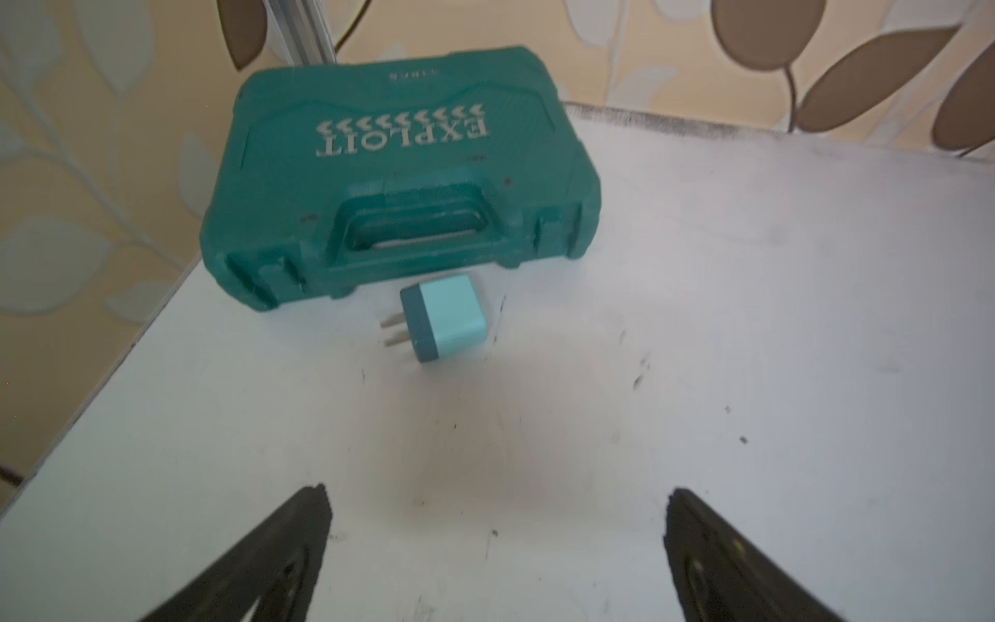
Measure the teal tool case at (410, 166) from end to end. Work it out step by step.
True span ~ 23.4 cm
Opposite edges: (211, 200), (578, 138)
Span in the image = sqrt((578 - 211)**2 + (200 - 138)**2) = 372 px
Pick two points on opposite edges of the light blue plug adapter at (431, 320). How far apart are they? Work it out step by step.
True span ~ 4.3 cm
Opposite edges: (421, 283), (442, 357)
Span in the image = sqrt((442 - 421)**2 + (357 - 283)**2) = 77 px
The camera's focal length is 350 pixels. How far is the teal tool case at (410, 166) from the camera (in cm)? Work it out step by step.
Depth = focal length * true span / span in the image = 350 * 23.4 / 372 = 22.0 cm
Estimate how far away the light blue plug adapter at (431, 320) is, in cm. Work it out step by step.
Depth = focal length * true span / span in the image = 350 * 4.3 / 77 = 19.5 cm
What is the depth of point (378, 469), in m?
0.19
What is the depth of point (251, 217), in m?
0.20
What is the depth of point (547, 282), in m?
0.25
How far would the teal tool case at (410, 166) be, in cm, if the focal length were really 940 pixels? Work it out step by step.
Depth = focal length * true span / span in the image = 940 * 23.4 / 372 = 59.1 cm
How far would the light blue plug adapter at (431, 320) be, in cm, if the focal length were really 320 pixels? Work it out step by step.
Depth = focal length * true span / span in the image = 320 * 4.3 / 77 = 17.9 cm
